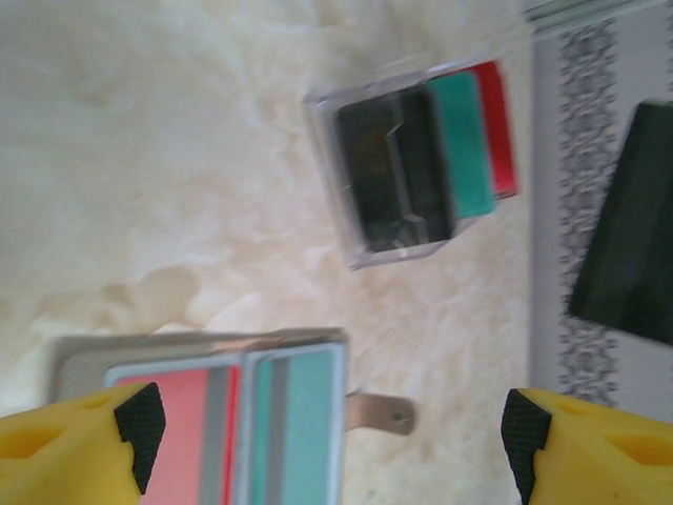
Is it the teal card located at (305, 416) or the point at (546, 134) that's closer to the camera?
the teal card located at (305, 416)
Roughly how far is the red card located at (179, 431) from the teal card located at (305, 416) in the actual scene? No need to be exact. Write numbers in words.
seven centimetres
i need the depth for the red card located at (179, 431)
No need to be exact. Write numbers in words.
sixteen centimetres
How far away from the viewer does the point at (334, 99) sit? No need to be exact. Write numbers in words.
twenty-four centimetres
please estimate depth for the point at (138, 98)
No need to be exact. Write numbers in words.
sixteen centimetres
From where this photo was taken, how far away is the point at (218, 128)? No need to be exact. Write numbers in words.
nineteen centimetres
